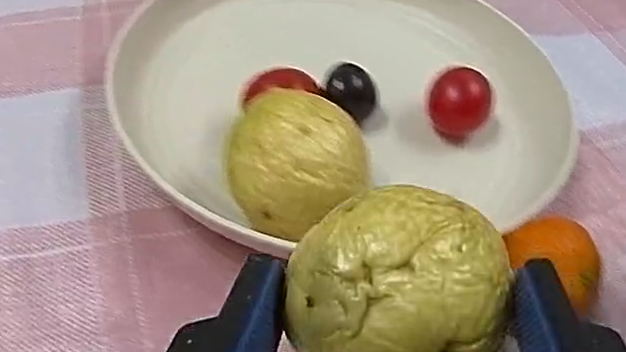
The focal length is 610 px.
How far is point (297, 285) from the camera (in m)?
0.112
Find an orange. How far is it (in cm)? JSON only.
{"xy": [560, 240], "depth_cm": 18.4}
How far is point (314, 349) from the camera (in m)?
0.108
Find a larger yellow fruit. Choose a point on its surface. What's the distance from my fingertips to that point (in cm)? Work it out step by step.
Where the fingertips would meet: pixel (398, 271), depth ≈ 13.1 cm
Larger yellow fruit: pixel (395, 307), depth ≈ 10.4 cm
Forward = object depth − fingertip depth = 10.4 − 13.1 = -2.7 cm
Right of the fingertips ≈ 0.0 cm
Down from the fingertips ≈ 0.0 cm
Straight-line distance = √(forward² + right² + down²) = √((-2.7)² + 0.0² + 0.0²) = 2.7 cm
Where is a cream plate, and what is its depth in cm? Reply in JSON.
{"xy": [187, 52], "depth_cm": 26.6}
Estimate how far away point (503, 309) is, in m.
0.115
